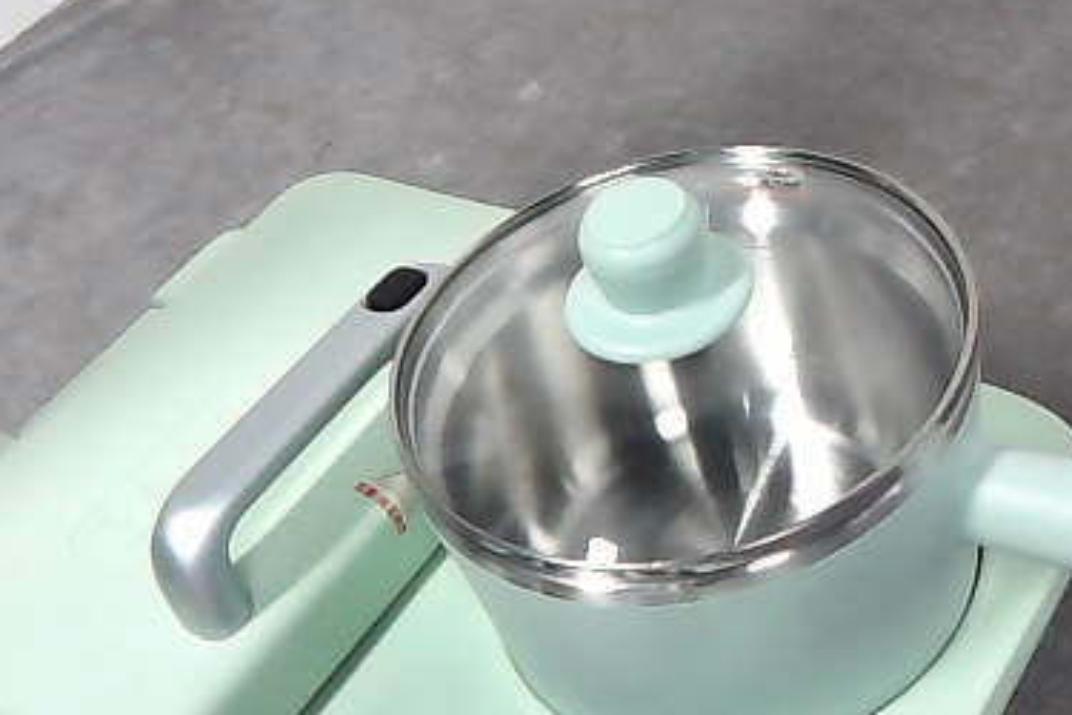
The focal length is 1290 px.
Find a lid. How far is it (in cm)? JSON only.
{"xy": [676, 384], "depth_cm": 32.1}
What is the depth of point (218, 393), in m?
0.457
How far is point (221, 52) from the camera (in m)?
0.806
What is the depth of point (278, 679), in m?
0.389
